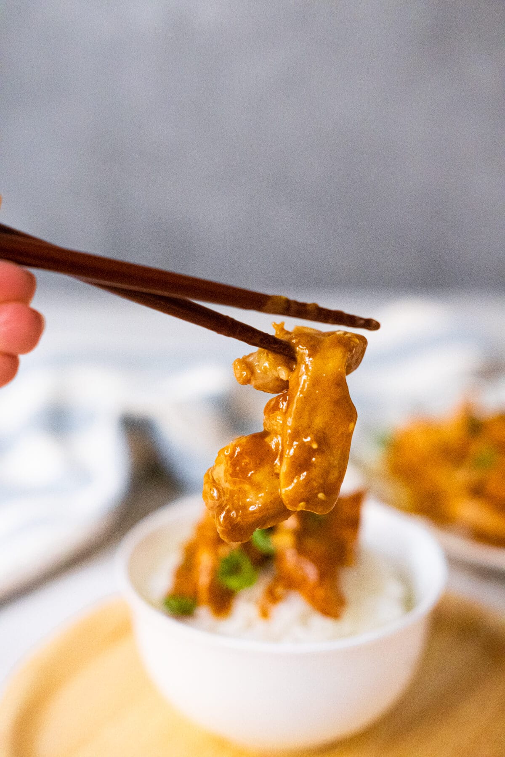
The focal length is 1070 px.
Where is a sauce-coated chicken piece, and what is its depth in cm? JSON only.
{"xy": [289, 435], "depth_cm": 30.4}
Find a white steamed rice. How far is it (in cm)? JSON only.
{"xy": [294, 612], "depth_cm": 39.9}
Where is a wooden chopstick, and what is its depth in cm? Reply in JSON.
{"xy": [205, 319], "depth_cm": 28.2}
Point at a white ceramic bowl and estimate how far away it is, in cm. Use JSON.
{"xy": [281, 670], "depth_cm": 36.6}
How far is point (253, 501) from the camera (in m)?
0.311
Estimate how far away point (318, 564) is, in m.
0.405
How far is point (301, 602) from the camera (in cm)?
40.2
